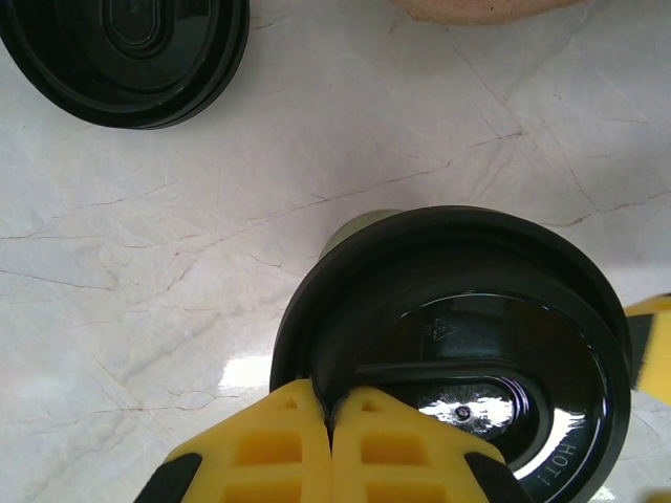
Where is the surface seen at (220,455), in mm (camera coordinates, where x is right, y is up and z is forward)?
(-17, -31, 63)

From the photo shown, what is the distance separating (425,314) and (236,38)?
0.12 m

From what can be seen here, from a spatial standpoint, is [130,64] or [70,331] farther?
[70,331]

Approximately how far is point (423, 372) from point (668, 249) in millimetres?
199

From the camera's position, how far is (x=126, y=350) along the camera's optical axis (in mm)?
210

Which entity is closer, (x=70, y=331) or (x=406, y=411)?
(x=406, y=411)

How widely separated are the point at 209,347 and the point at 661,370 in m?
0.19

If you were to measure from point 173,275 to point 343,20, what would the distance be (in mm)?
141

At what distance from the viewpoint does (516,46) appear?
0.18m

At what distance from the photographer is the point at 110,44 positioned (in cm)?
16.3

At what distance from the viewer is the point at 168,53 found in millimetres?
162

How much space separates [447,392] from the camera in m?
0.09

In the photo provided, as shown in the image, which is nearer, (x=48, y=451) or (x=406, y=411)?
(x=406, y=411)

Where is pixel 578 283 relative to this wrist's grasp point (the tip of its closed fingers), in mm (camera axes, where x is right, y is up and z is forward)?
(58, 28, 4)

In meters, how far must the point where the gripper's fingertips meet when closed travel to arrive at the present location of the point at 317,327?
0.02

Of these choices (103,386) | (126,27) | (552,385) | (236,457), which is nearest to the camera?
(236,457)

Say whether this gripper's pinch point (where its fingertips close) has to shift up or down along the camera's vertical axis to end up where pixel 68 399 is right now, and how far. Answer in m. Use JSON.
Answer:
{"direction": "down", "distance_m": 0.042}

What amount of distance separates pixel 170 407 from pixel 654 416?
27.1cm

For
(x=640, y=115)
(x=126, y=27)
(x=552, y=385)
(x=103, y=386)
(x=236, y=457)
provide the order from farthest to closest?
(x=103, y=386)
(x=640, y=115)
(x=126, y=27)
(x=552, y=385)
(x=236, y=457)

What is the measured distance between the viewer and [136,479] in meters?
0.23

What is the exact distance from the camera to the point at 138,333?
20.8cm

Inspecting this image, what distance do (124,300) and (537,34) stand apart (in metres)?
0.23

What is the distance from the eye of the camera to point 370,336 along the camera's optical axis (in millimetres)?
80

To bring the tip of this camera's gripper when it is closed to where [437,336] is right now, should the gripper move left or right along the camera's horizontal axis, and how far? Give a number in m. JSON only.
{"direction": "right", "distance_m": 0.022}

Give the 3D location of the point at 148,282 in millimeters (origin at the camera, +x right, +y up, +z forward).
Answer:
(-89, -15, 202)

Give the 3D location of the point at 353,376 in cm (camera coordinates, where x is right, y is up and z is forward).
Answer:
(0.5, -2.5, 8.3)

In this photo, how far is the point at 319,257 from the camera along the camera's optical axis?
20.2cm
